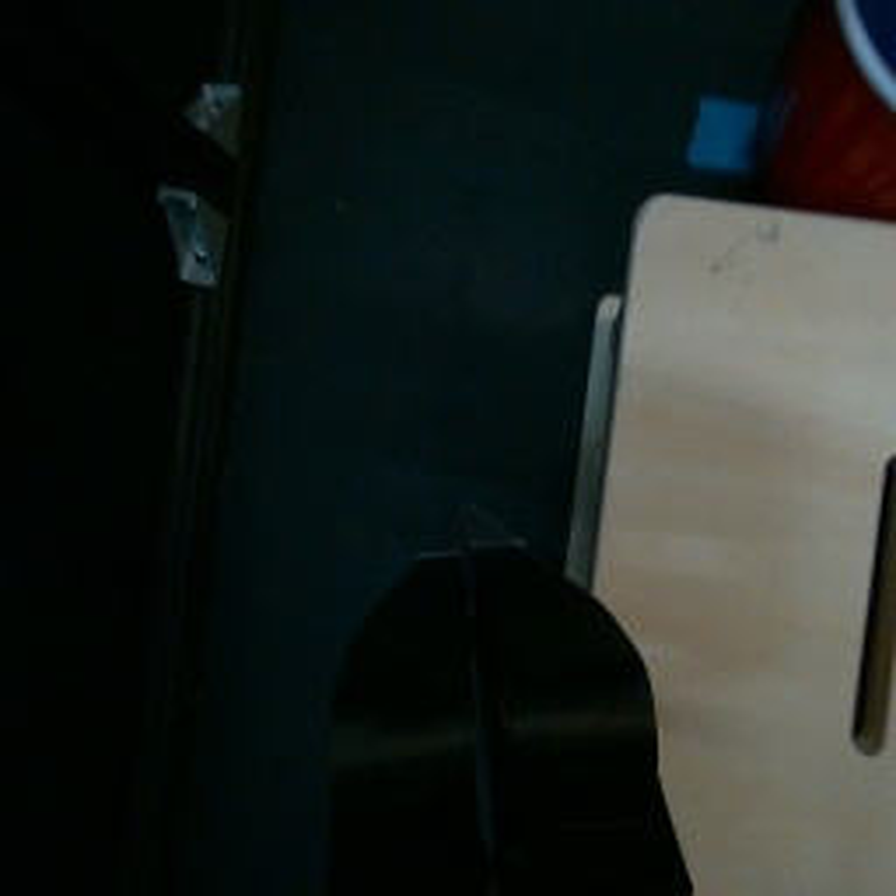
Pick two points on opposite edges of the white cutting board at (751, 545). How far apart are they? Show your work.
Physical size ≈ 7.9 cm
Edges: (600, 545), (873, 545)
Apparent size = 873 - 600 = 273 px
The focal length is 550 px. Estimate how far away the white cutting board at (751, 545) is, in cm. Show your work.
Distance = focal length × physical size / apparent size = 550 × 7.9 / 273 = 15.9 cm
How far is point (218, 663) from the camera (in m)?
0.321
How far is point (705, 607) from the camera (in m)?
0.167
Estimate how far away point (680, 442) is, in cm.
17.0
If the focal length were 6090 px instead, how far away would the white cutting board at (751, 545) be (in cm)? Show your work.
Distance = focal length × physical size / apparent size = 6090 × 7.9 / 273 = 176.2 cm
